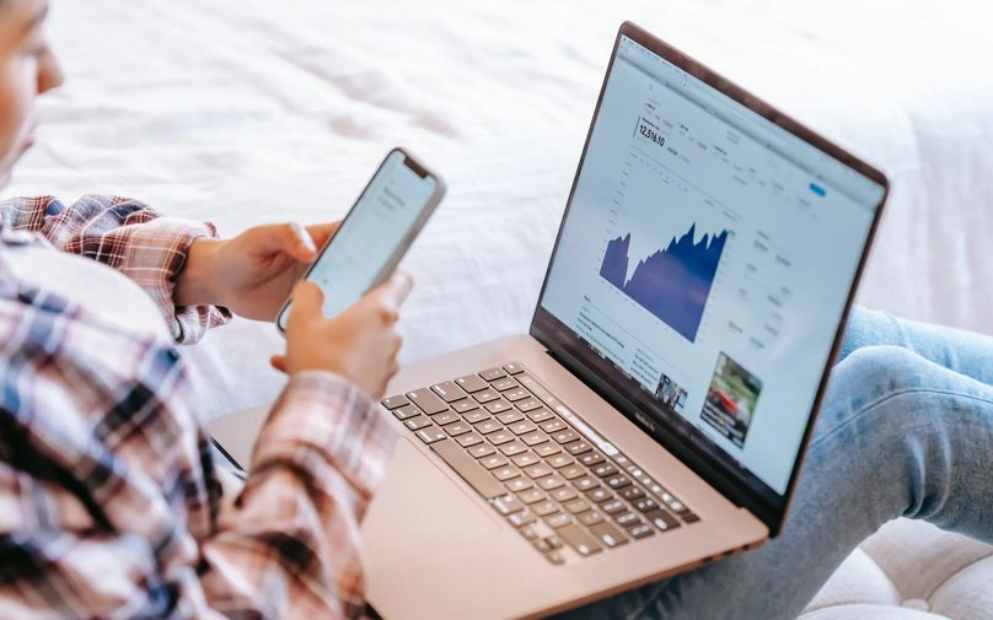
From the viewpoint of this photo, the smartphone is 1.069 m away.
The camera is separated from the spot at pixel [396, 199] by 1.067 m.
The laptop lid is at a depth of 1.107 m.
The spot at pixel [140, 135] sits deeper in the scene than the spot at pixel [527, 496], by 0.457 m.
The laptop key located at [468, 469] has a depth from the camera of 1.114 m.
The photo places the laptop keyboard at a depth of 1.122 m.
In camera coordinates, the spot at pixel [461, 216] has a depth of 1.449 m.
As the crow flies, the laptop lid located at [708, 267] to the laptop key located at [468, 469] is 0.207 m.
